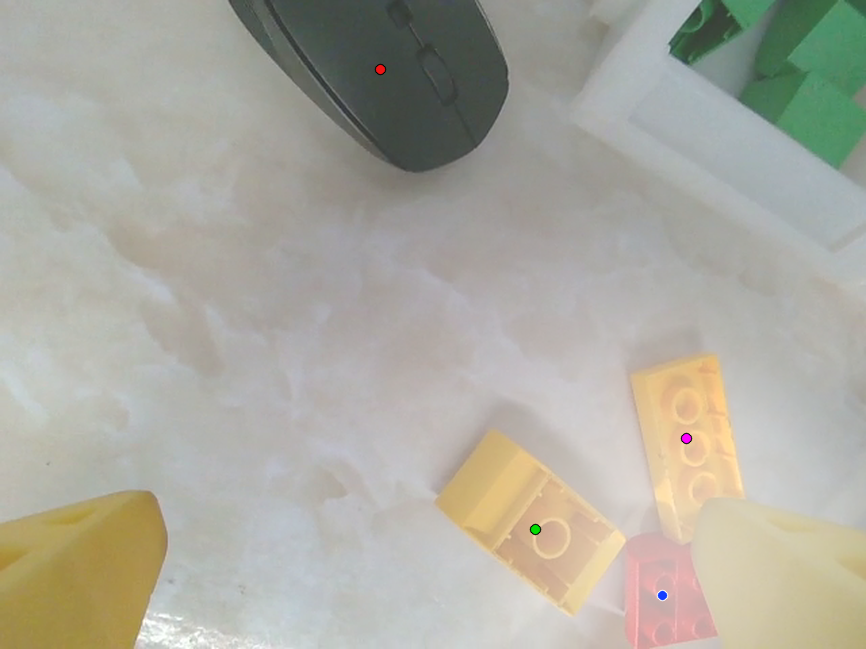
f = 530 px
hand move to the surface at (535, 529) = 3.4 centimeters right, then 5.7 centimeters down, then 5.3 centimeters forward
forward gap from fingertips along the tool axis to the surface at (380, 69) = 9.7 centimeters
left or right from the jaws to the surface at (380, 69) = Left
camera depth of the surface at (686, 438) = 19.1 centimeters
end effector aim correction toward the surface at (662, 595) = 7.9 centimeters right, then 8.7 centimeters down
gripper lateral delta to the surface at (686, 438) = 9.3 centimeters right
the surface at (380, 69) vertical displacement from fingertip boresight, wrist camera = 7.2 centimeters up
